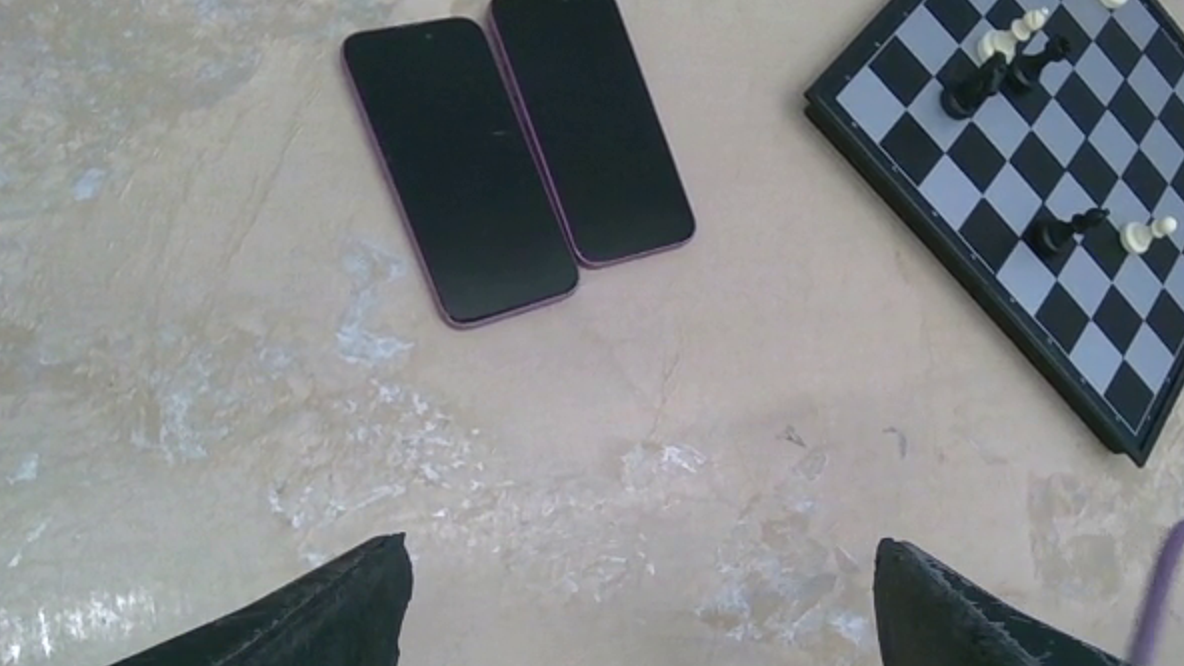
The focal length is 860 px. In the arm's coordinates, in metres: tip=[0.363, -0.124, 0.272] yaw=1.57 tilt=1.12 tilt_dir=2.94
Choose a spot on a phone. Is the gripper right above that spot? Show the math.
Phone: pixel (465, 177)
Spot straight below the gripper: (440, 595)
Error right in the image ≈ -0.004 m
Error up in the image ≈ 0.194 m
Image right, in the arm's axes = (cos(yaw), sin(yaw)) = (cos(1.57), sin(1.57)) = (0.001, 1.000)
Image up, in the arm's axes = (-sin(yaw), cos(yaw)) = (-1.000, 0.001)
Move = error right × image right + error up × image up = -0.004 × (0.001, 1.000) + 0.194 × (-1.000, 0.001) = (-0.194, -0.004) m
Goal = tip + move = (0.363, -0.124) + (-0.194, -0.004) = (0.169, -0.128) m
Length of the move = √((-0.194)² + (-0.004)²) = 0.194 m
Lined up (within 0.02 m)? 0.194 ≥ 0.02, so no
